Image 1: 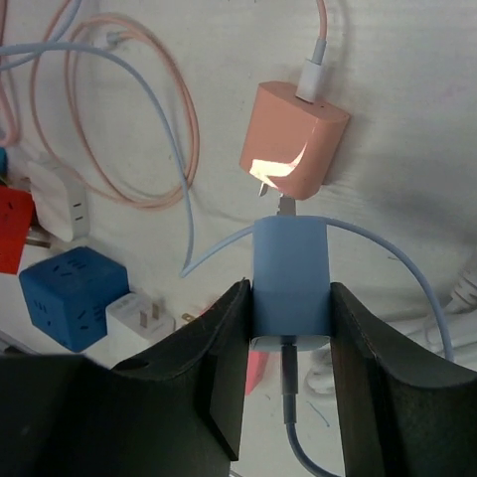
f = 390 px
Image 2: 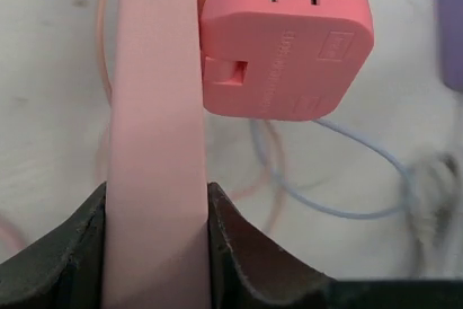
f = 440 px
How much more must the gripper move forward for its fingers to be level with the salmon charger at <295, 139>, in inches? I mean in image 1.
roughly 2.6 in
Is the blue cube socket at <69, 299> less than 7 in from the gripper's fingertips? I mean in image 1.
no
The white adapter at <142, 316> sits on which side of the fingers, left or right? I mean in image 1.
left
